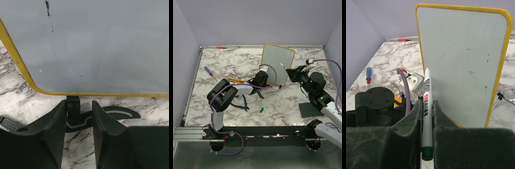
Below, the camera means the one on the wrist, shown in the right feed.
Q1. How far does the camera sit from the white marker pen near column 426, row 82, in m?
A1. 0.172

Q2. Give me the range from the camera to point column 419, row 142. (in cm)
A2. 9.2

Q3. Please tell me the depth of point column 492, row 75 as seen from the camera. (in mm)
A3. 230

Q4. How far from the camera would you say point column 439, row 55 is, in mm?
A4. 314

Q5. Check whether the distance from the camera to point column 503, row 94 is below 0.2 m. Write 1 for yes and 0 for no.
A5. 0

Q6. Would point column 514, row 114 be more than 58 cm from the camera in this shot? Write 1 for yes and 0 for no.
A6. 0

